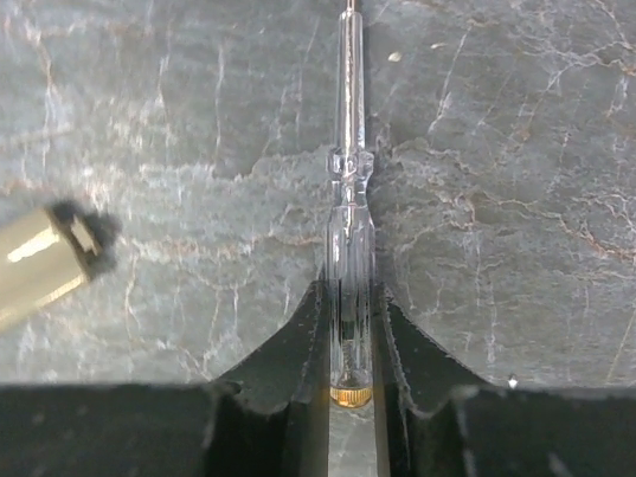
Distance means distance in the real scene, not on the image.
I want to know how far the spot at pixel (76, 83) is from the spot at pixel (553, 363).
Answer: 0.165 m
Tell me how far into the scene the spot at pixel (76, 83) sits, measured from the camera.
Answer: 0.140 m
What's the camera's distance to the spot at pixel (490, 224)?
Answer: 0.152 m
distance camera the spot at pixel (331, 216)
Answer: 0.150 m
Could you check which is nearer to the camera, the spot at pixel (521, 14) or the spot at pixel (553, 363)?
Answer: The spot at pixel (521, 14)
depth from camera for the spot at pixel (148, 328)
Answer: 0.155 m
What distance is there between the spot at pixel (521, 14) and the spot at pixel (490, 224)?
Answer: 0.061 m
